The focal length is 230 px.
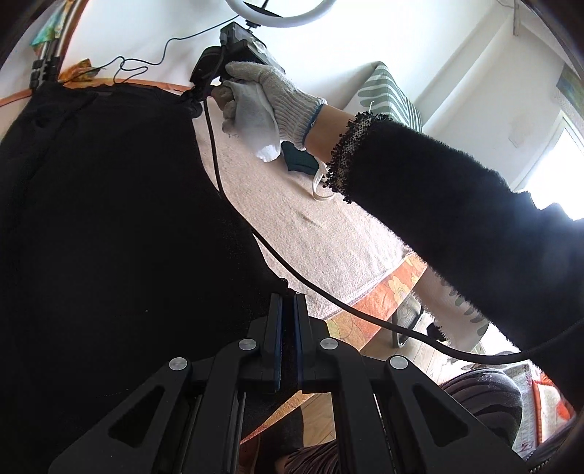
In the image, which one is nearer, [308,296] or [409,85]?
[308,296]

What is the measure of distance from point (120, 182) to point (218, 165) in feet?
0.42

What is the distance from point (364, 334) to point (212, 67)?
0.37 meters

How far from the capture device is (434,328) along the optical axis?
2.684ft

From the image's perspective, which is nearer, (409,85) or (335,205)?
(335,205)

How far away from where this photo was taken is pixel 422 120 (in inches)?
38.89

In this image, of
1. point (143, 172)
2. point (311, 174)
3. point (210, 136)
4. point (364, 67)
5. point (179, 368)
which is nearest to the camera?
point (179, 368)

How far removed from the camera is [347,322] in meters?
0.20

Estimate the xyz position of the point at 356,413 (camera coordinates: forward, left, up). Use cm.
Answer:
(4.3, -1.8, -4.5)

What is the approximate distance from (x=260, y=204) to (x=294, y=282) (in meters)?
0.10

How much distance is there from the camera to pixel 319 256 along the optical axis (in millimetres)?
242

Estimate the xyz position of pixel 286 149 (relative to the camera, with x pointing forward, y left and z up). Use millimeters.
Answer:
(350, 3, 153)

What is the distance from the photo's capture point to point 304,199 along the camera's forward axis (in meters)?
0.31

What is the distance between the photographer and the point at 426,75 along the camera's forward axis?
0.79m

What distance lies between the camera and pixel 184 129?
0.25m

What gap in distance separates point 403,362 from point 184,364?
76 mm

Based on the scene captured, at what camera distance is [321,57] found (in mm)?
535

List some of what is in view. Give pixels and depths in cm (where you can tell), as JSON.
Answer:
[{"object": "black cable", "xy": [324, 294]}, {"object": "beige towel", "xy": [328, 233], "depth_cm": 28.3}]
